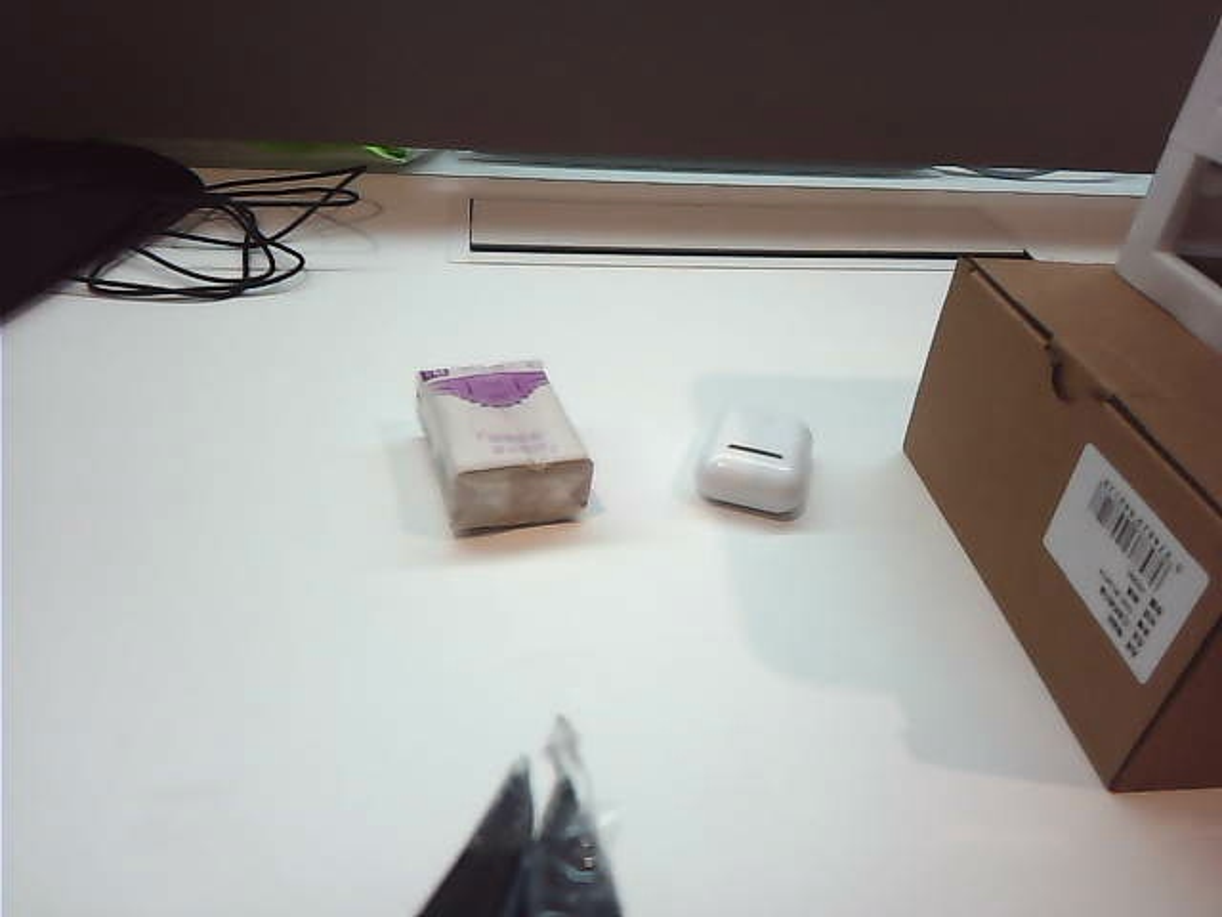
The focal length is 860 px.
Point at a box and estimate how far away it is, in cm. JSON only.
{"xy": [1062, 440], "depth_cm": 26.9}
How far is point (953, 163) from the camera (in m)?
0.665
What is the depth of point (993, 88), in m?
0.632
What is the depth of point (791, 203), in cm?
64.0
